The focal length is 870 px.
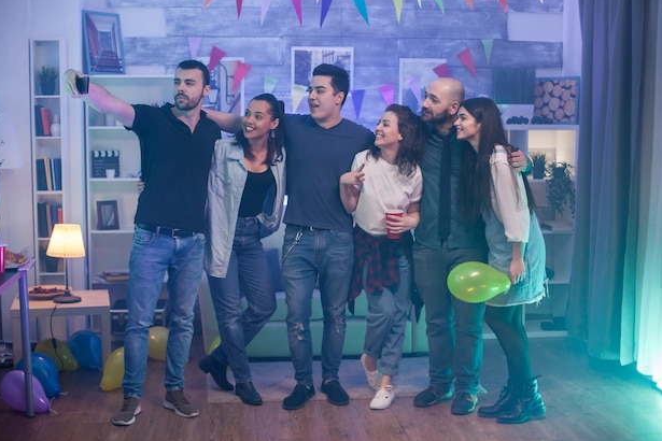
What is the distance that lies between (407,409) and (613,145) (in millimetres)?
1830

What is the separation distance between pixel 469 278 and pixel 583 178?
181cm

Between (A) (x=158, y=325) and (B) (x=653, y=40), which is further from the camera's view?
(A) (x=158, y=325)

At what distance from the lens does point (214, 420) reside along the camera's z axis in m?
3.95

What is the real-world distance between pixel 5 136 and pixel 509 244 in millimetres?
3056

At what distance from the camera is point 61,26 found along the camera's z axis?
5.50m

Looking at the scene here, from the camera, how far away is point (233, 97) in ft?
19.8

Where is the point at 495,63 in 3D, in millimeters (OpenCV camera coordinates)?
(1192, -1133, 6264)

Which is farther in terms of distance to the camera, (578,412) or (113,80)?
(113,80)

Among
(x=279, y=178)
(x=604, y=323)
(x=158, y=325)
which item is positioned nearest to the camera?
(x=279, y=178)

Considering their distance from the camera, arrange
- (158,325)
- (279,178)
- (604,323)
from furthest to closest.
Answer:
1. (158,325)
2. (604,323)
3. (279,178)

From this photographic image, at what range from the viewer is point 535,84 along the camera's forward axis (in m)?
5.90

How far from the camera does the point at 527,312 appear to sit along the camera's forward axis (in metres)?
6.05

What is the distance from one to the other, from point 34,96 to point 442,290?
2.99m

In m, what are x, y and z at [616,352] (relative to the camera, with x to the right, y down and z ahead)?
(1.58, 0.73, 4.79)

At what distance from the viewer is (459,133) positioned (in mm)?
3855

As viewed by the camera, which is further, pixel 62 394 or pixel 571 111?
pixel 571 111

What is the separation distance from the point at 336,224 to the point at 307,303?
41 cm

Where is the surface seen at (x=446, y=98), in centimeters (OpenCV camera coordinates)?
(52, -56, 394)

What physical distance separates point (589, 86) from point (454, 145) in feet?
5.11

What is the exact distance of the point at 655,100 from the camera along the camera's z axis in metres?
4.42

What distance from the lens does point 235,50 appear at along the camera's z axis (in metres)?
6.06

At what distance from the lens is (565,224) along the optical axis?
228 inches
